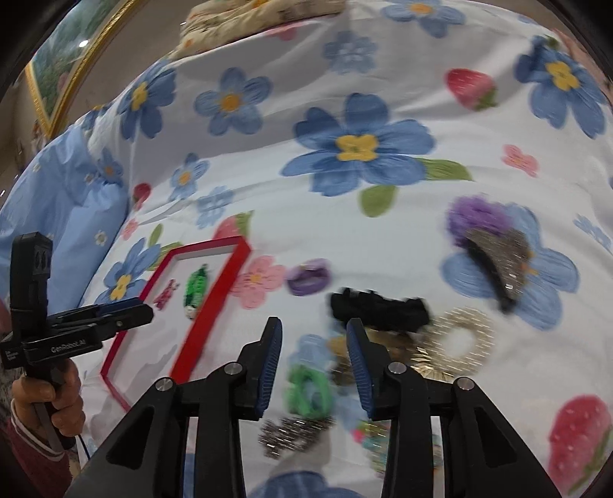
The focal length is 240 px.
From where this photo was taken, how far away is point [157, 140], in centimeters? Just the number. 47.1
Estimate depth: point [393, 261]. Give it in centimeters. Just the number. 23.9
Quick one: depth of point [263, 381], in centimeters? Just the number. 7.7
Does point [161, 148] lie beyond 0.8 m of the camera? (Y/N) N.
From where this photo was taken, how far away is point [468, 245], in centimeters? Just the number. 20.9
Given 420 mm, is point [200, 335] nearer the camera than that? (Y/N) Y.
